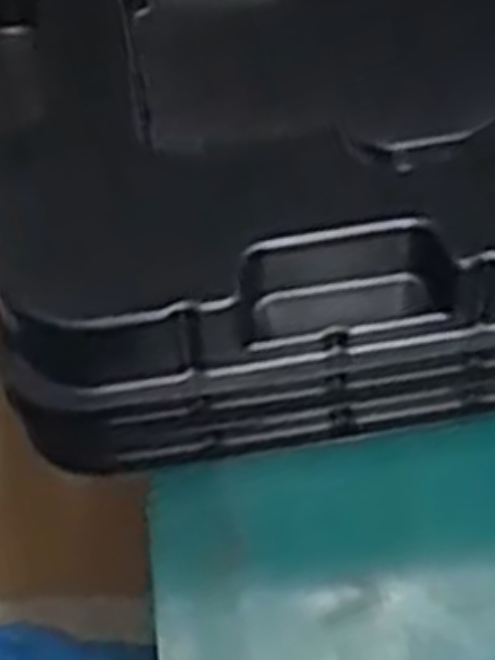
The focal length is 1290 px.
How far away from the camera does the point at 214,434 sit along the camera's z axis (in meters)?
0.29

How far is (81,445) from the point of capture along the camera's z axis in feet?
0.94

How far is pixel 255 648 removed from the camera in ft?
0.89

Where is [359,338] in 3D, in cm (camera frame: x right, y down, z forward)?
(2.3, 0.1, 26.9)

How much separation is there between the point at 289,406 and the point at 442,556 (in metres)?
0.04

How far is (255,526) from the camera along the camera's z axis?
0.28 m

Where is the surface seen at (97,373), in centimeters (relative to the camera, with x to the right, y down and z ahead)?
(-3.0, 0.9, 26.5)

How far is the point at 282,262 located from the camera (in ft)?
0.87

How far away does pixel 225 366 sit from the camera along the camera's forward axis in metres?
0.27

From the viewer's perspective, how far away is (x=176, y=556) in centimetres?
27.6

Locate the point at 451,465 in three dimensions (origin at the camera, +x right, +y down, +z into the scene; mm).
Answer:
(45, 29, 288)

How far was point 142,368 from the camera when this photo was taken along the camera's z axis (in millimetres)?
264

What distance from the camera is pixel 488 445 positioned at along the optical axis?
0.29m
